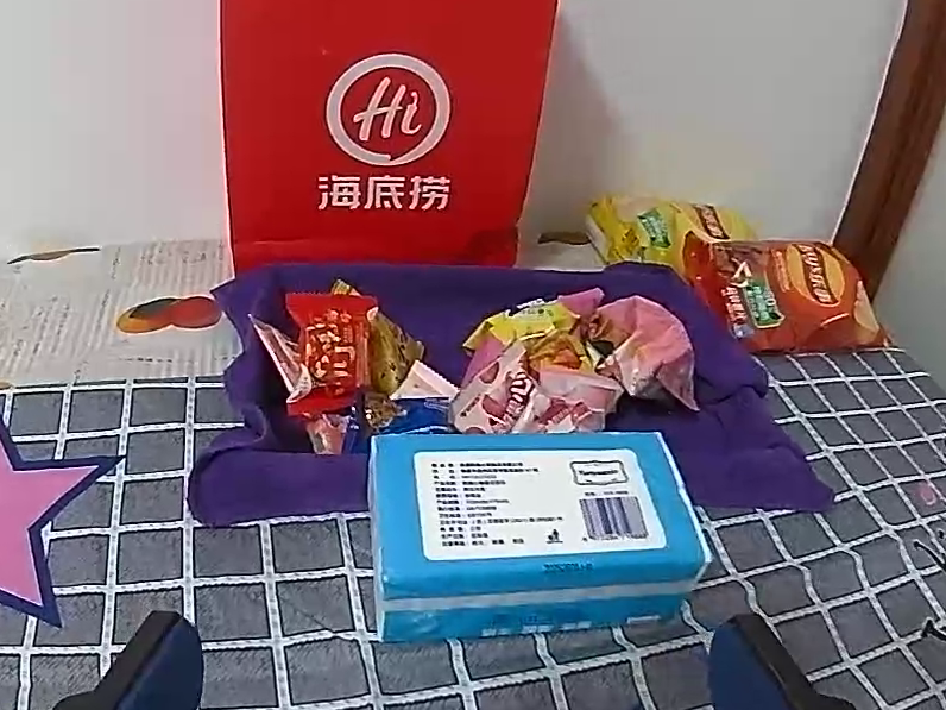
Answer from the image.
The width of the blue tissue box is 10 centimeters.
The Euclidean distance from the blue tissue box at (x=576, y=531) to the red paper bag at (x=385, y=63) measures 32 centimeters.
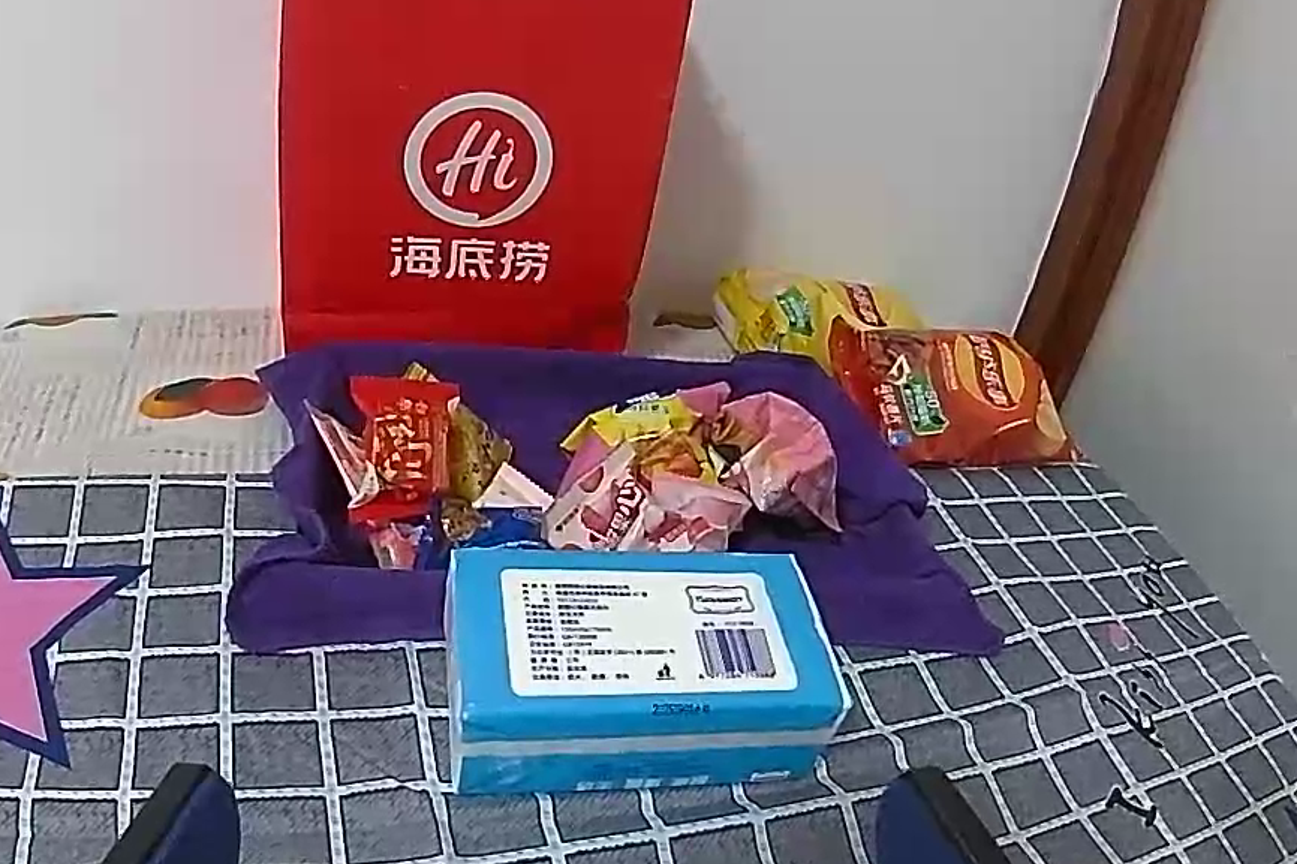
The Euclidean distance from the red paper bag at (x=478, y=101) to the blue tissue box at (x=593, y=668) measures 32 centimeters.
